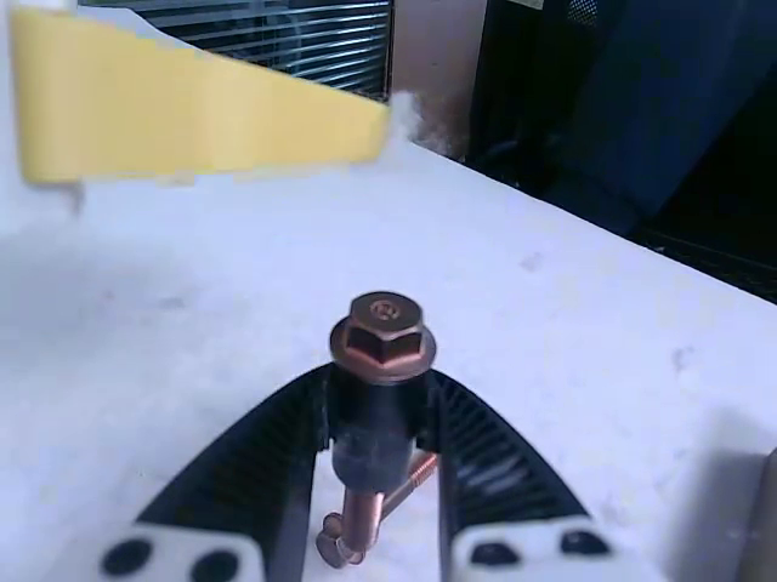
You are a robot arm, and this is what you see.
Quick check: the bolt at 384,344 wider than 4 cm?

nope

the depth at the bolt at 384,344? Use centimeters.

11.0 cm

